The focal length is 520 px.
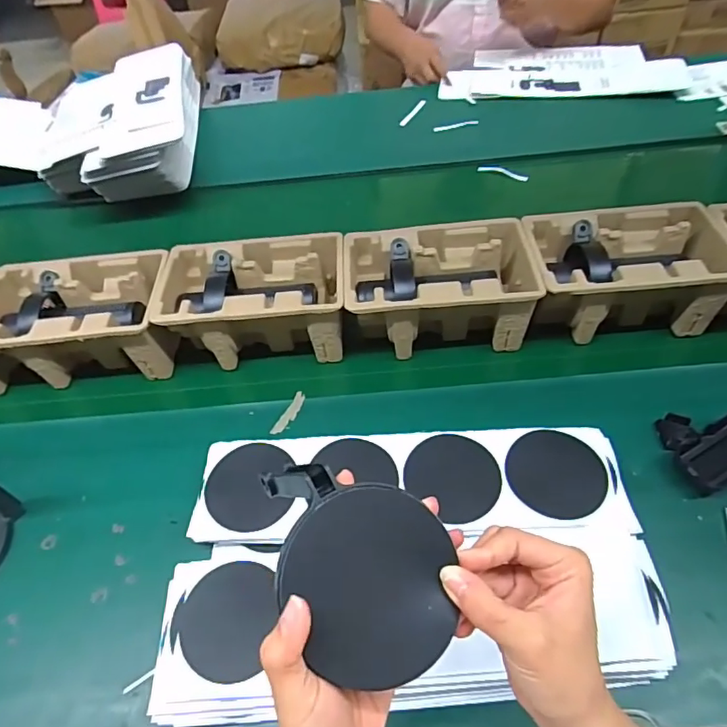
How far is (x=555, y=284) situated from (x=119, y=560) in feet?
1.774

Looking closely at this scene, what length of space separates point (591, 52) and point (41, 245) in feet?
5.171

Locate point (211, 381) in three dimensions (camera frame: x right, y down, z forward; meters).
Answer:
(-0.204, 0.024, 0.694)

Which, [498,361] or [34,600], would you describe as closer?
[34,600]

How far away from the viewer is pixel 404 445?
531mm

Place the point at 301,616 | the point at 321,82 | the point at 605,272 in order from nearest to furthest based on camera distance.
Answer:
the point at 301,616 → the point at 605,272 → the point at 321,82

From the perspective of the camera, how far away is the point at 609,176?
1.353 meters

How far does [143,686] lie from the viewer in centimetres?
44.7

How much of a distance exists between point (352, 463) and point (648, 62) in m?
1.135

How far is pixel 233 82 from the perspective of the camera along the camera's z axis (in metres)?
2.308

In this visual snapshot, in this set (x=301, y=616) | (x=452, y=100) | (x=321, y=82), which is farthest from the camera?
(x=321, y=82)

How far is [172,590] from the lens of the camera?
1.554 ft

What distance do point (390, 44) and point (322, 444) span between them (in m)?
1.105

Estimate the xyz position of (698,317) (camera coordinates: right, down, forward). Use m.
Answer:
(0.404, -0.055, 0.623)

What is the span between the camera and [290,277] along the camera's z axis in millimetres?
670

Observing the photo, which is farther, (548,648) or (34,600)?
(34,600)

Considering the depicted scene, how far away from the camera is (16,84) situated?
1.894 m

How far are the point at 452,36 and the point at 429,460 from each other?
1.196m

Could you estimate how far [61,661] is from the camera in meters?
0.473

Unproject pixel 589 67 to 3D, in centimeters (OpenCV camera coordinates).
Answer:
(49.7, -65.0, 113.7)

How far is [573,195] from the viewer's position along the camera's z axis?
4.748 ft

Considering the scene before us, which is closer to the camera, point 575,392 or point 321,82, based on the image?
point 575,392

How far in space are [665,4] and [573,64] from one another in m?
0.800
